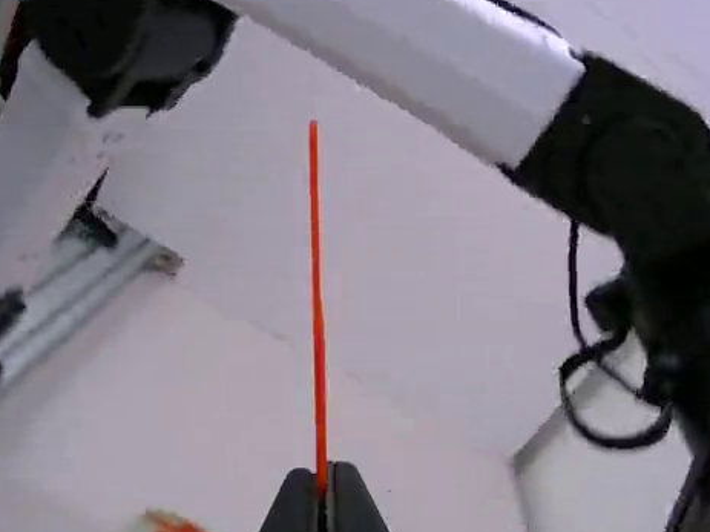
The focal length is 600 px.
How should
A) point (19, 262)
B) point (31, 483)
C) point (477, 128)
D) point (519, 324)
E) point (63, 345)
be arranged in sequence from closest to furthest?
point (477, 128) < point (19, 262) < point (31, 483) < point (63, 345) < point (519, 324)

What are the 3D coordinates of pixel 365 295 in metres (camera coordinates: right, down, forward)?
(0.015, 0.043, 0.897)

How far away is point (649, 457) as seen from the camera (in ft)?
2.506

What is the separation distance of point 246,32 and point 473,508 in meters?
0.709

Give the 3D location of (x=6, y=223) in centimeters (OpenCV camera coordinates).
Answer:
(-19.9, -2.5, 33.1)

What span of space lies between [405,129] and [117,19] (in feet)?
1.877

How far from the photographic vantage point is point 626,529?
0.730m

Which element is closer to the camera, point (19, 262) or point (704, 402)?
point (704, 402)

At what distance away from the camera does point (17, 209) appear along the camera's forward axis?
32.6cm

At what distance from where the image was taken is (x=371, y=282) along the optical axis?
0.889m

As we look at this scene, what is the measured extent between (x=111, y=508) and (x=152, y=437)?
10.3 cm

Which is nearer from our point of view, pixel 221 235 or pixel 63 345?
pixel 63 345

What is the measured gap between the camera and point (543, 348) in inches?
35.75

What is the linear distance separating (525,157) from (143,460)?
512 millimetres

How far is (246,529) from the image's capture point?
59.6cm

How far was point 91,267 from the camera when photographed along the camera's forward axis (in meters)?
0.755

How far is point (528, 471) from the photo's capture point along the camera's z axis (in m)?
0.963

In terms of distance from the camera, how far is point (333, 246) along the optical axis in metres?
0.873

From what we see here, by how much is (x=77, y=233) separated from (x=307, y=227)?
317mm

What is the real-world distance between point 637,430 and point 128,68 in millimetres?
776

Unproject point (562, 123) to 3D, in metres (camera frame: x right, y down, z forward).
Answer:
(0.080, -0.055, 0.238)

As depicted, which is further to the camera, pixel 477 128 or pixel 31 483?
pixel 31 483

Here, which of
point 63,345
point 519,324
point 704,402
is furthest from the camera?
point 519,324
